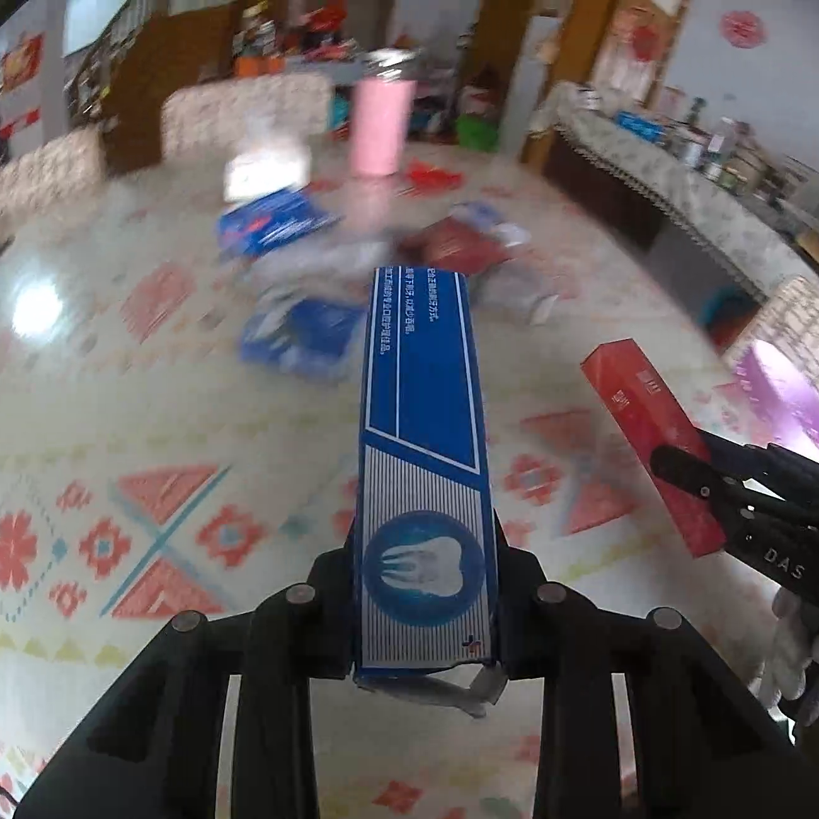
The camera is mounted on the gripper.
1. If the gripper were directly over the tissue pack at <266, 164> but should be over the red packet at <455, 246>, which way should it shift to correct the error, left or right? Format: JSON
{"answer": "right"}
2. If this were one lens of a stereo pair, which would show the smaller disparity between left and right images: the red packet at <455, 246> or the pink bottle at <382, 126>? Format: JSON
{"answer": "the pink bottle"}
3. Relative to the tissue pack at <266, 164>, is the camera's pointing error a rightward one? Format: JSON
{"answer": "yes"}
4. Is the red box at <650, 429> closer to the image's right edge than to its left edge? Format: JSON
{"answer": "yes"}
